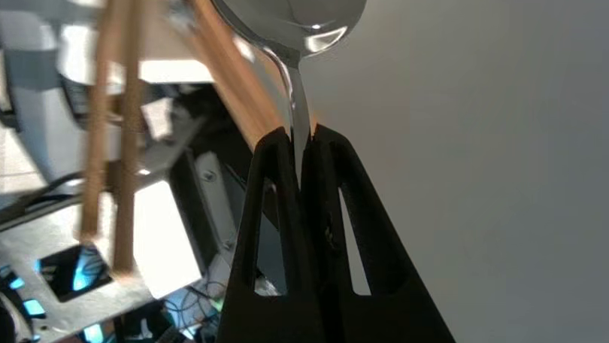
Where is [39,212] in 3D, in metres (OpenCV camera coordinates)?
(-0.227, 0.035, 0.398)

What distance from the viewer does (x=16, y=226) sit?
0.393m

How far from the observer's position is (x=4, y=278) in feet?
1.342

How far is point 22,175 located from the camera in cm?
115.6

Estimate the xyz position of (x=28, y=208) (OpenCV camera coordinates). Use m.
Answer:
(-0.242, 0.033, 0.406)

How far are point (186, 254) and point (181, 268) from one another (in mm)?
18

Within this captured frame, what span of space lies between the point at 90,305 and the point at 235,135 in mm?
222

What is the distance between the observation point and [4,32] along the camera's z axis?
1.777 feet

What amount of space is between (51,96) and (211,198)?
0.320m

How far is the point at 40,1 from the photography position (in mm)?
516

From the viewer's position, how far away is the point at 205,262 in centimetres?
50.8

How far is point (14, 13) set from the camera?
52.1 cm

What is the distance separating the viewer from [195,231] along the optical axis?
0.482 meters

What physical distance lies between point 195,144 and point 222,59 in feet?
0.862

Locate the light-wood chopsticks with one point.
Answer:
(131,118)
